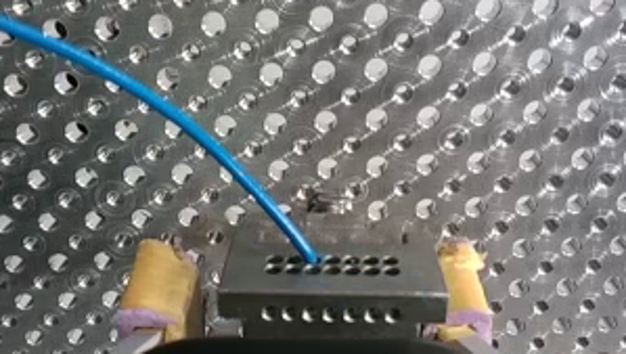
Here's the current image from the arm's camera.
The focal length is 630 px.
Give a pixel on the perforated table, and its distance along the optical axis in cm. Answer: (x=530, y=61), 24 cm
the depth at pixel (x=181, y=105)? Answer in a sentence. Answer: From the viewpoint of this photo, pixel (x=181, y=105) is 25 cm away.
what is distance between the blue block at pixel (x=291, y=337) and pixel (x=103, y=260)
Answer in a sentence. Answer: I'd need a view that shows the blue block, and this one doesn't.
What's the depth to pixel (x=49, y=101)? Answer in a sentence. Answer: From where the picture was taken, pixel (x=49, y=101) is about 25 cm away.
